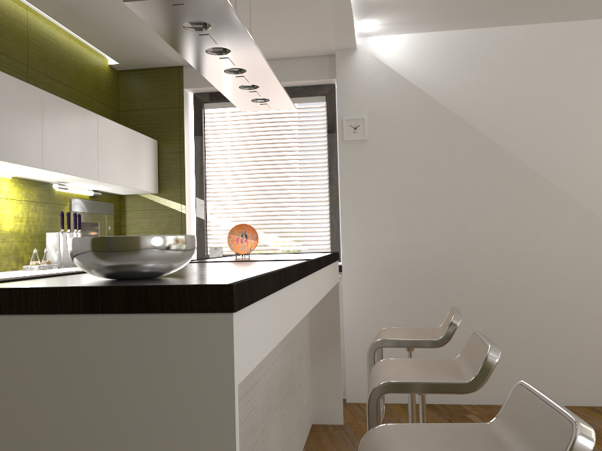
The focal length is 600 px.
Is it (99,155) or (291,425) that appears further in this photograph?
(99,155)

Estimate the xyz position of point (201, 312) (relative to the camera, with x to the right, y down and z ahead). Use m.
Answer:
(-0.19, 0.17, 1.14)

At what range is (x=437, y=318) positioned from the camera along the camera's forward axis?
4.47m

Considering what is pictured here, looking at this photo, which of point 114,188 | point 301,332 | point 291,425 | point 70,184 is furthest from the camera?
point 114,188

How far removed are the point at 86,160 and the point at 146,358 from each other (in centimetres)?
278

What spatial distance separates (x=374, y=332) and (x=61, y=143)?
8.39 feet

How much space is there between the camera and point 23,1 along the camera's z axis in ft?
11.7

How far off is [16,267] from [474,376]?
2.69 meters

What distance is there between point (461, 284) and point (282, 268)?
9.72ft

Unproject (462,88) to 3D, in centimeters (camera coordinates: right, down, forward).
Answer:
(119, -102, 448)

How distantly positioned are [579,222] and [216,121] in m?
2.90

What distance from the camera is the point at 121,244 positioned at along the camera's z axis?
1.36 metres

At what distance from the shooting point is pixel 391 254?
14.8ft

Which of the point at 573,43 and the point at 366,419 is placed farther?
the point at 573,43

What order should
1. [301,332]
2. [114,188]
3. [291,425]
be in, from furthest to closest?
1. [114,188]
2. [301,332]
3. [291,425]

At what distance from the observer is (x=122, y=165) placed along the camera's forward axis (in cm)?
418

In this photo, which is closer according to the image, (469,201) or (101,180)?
(101,180)

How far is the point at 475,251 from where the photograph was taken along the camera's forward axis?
175 inches

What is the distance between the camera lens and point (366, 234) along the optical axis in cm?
455

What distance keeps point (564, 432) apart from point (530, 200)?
345 centimetres

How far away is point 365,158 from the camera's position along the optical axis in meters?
4.56

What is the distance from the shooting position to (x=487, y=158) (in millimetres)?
4447

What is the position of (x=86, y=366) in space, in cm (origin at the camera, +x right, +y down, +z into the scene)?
(-42, 27, 117)
